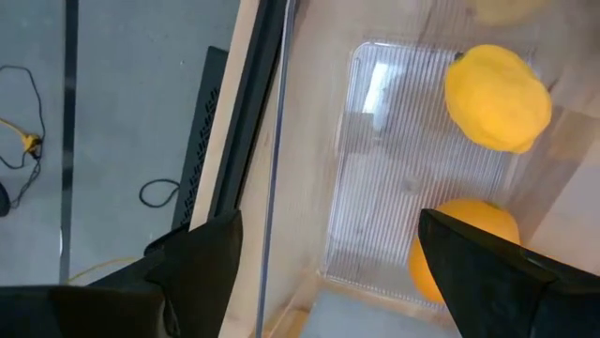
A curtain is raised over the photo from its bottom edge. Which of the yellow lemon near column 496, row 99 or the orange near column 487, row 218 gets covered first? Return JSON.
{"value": "the orange"}
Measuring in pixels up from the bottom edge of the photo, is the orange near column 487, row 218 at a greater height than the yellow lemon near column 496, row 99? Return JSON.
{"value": "no"}
